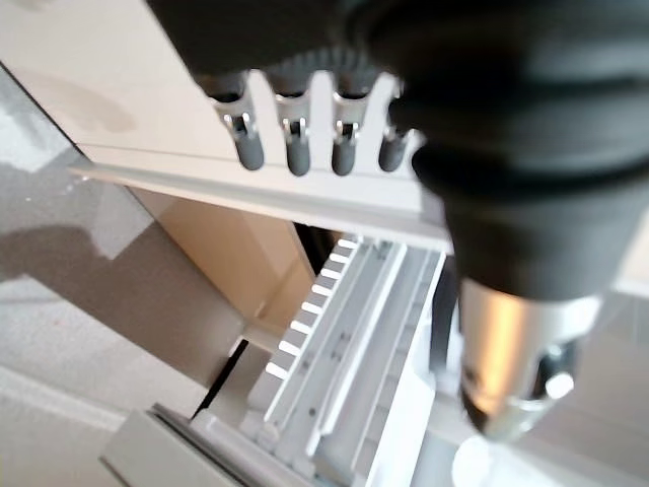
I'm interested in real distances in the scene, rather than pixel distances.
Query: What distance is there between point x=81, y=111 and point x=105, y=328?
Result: 55.4 cm
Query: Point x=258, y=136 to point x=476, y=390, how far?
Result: It's about 13.6 cm.
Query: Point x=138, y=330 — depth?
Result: Maybe 91.8 cm.
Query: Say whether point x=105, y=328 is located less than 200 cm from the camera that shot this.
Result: yes
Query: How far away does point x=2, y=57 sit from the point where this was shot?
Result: It's roughly 52.1 cm from the lens.
